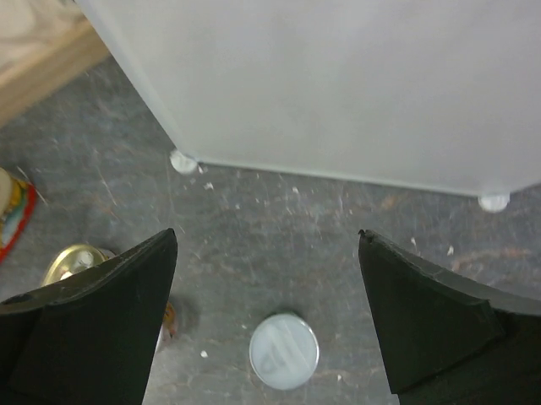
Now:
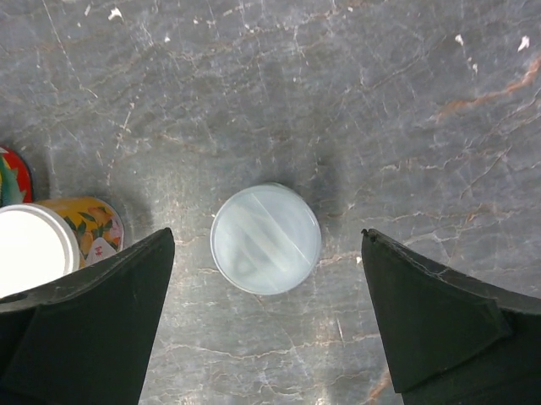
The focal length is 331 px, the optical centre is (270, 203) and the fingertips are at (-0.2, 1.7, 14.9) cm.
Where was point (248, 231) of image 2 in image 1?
[275, 342]
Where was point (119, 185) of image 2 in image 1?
[183, 293]
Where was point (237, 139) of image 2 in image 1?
[269, 277]
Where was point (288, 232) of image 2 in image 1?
[300, 347]
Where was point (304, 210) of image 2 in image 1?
[311, 334]
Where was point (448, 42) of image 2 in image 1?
[407, 241]
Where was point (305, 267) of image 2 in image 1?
[307, 373]
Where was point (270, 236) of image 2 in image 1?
[288, 348]
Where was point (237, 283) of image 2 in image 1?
[262, 377]
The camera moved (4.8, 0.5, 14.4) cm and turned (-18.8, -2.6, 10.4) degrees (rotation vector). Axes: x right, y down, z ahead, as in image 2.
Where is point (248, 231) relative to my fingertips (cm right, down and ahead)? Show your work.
Same point in image 1: (275, 342)
Lens distortion: small
Corrected for the turn = (275, 342) rotated by (18.8, 2.6, -10.4) degrees = (303, 223)
Disparity in x = 303 − 248 = 55 px
Pixels from centre = 303 − 270 = 33 px
Depth = (focal length × move right − pixels from centre × move ahead) ÷ disparity = (331 × 4.8 − 33 × 14.4) ÷ 55 = (1588.8 − 475.2) ÷ 55 = 1113.6 ÷ 55 = 20.2 cm
Right of the camera = (x − centre x) × depth ÷ focal length = (248 − 270) × 20.2 ÷ 331 = -1.3 cm
Down from the camera = (y − centre y) × depth ÷ focal length = (231 − 203) × 20.2 ÷ 331 = 1.7 cm
From the fingertips = (right, down, depth) − fingertips = (-1.3, 1.7, 20.2) − (-0.2, 1.7, 14.9) = (-1.1, 0.0, 5.3) cm
Between the fingers? no
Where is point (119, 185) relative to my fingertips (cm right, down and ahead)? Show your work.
Same point in image 1: (183, 293)
Lens distortion: small
Corrected for the turn = (183, 293) rotated by (18.8, 2.6, -10.4) degrees = (209, 195)
Disparity in x = 209 − 119 = 90 px
Pixels from centre = 209 − 270 = -61 px
Depth = (focal length × move right − pixels from centre × move ahead) ÷ disparity = (331 × 4.8 − (-61) × 14.4) ÷ 90 = (1588.8 − (-878.4)) ÷ 90 = 2467.2 ÷ 90 = 27.4 cm
Right of the camera = (x − centre x) × depth ÷ focal length = (119 − 270) × 27.4 ÷ 331 = -12.5 cm
Down from the camera = (y − centre y) × depth ÷ focal length = (185 − 203) × 27.4 ÷ 331 = -1.5 cm
From the fingertips = (right, down, depth) − fingertips = (-12.5, -1.5, 27.4) − (-0.2, 1.7, 14.9) = (-12.3, -3.2, 12.5) cm
Between the fingers? no
